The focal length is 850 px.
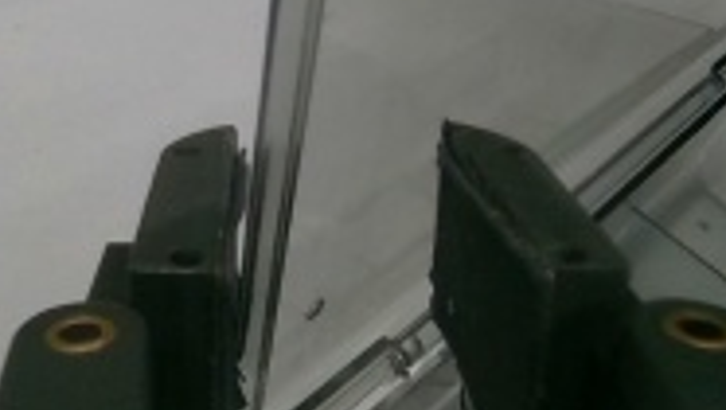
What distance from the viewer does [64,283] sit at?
0.169 m

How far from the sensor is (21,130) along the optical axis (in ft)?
0.627

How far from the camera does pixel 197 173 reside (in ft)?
0.292

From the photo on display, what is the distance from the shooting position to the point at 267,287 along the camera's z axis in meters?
0.090

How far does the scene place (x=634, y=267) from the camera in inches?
8.80

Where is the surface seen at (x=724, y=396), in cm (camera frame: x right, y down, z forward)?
(2.5, 1.3, 6.5)

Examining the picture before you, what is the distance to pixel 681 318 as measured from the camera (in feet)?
0.241

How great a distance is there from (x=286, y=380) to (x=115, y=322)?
0.110ft

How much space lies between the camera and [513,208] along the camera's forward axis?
0.083 metres

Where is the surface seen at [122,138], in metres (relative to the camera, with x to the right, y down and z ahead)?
(-0.058, -0.016, 0.199)

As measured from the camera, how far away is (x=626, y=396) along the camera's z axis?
0.236 feet

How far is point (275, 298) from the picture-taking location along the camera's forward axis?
0.301ft

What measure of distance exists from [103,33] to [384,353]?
0.474ft

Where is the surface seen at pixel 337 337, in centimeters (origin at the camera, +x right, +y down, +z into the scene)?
(-0.3, 1.6, 10.7)

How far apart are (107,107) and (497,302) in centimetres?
14.7

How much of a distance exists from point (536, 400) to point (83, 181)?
0.137 m

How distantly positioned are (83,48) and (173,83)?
26mm
